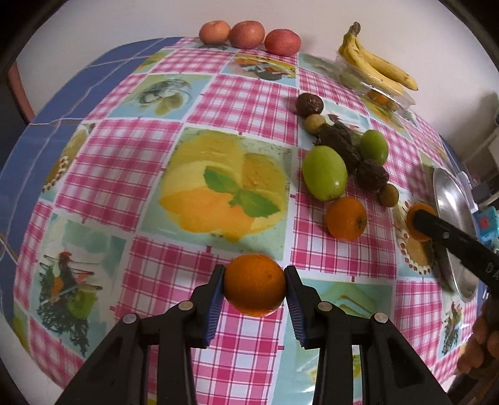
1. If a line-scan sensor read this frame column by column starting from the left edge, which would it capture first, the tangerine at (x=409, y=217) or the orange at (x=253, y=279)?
The orange.
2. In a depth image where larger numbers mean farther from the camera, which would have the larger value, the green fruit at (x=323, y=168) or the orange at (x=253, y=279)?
The green fruit.
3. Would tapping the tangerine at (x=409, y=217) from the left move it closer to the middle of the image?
No.
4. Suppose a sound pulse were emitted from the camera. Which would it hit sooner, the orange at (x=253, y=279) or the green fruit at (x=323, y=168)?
The orange.
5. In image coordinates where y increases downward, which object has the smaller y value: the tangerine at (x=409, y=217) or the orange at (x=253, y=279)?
The tangerine.
